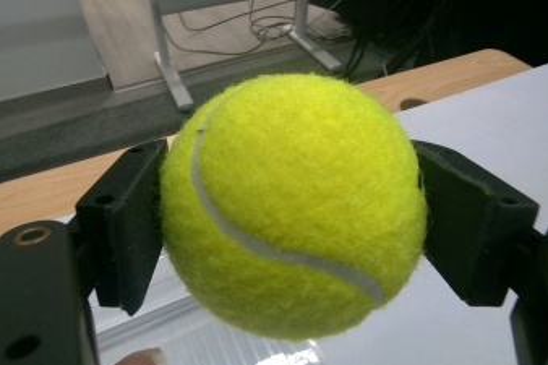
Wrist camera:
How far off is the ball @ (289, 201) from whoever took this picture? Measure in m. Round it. ~0.08 m
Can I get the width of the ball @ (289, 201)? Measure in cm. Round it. ~7 cm
